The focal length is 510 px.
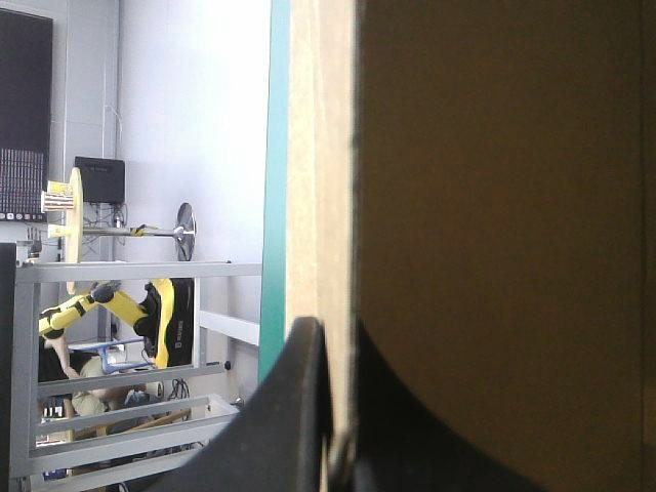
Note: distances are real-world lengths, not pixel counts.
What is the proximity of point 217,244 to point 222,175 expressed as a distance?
36.3 centimetres

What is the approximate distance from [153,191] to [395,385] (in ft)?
12.015

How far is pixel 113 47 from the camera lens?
14.077 feet

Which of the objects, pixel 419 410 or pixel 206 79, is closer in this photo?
pixel 419 410

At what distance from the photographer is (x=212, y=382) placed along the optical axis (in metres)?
2.517

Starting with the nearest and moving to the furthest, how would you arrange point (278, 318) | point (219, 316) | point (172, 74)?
point (278, 318)
point (219, 316)
point (172, 74)

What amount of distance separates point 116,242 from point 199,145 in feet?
5.055

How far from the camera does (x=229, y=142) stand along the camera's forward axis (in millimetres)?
2610

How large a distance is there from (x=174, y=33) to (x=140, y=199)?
1.206 meters

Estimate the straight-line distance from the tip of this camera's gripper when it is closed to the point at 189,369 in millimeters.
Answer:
2415

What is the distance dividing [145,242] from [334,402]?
3643 mm

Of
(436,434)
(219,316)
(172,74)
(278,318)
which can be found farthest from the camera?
(172,74)

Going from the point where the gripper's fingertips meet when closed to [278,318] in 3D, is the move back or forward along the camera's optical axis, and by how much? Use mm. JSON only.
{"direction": "forward", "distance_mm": 379}

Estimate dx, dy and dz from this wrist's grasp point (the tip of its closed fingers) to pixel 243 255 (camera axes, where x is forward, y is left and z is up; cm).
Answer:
(230.9, 38.7, -13.6)

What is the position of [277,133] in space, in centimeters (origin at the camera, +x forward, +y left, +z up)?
(50.5, 4.6, 8.7)

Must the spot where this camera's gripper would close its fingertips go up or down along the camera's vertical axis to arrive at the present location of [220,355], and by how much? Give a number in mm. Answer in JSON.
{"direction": "down", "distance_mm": 621}

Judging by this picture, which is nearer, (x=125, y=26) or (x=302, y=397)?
(x=302, y=397)

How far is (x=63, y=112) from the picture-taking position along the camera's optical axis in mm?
4081

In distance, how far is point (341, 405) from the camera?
8.3 centimetres

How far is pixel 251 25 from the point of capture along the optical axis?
2.465 m

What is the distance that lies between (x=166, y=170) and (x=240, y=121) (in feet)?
3.362

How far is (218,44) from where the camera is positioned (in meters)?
2.763

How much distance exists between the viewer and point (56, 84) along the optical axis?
159.96 inches

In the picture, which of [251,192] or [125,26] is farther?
[125,26]

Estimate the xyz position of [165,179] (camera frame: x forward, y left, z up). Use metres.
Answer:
(3.339, 1.039, 0.269)

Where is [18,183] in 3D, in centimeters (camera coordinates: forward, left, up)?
(393.9, 234.3, 28.4)

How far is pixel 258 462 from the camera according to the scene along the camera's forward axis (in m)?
0.064
